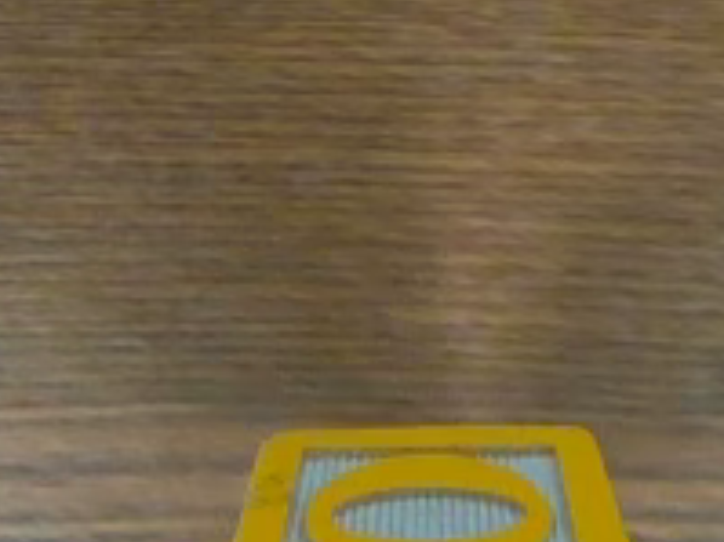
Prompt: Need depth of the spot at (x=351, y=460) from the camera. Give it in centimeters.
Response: 10.8 centimeters

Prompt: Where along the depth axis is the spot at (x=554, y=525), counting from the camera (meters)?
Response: 0.093 meters

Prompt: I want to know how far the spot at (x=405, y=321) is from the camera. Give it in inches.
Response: 5.5 inches

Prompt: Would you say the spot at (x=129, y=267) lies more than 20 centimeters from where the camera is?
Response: No

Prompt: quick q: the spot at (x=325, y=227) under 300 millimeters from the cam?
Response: Yes

